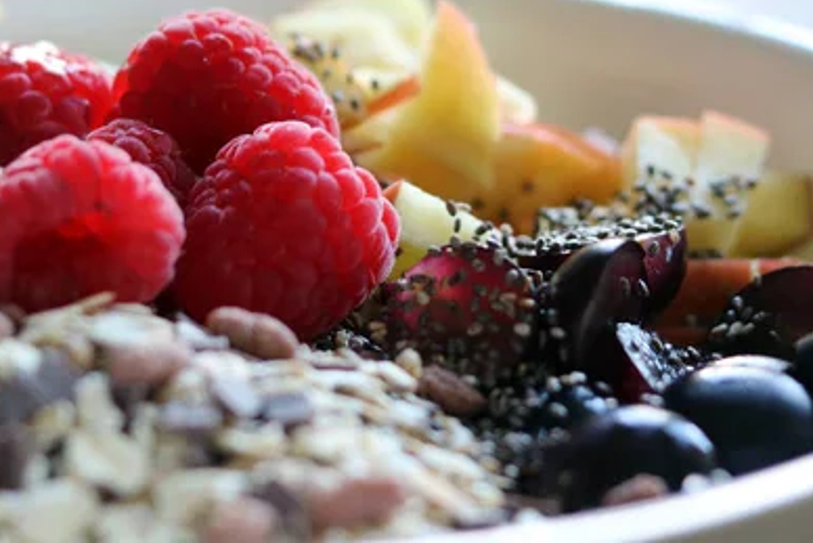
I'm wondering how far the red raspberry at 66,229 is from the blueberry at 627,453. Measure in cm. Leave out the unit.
5.3
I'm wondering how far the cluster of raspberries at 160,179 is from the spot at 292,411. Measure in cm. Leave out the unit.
4.2
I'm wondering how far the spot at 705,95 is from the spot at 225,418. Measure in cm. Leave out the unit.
11.7
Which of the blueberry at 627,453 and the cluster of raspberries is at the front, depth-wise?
blueberry
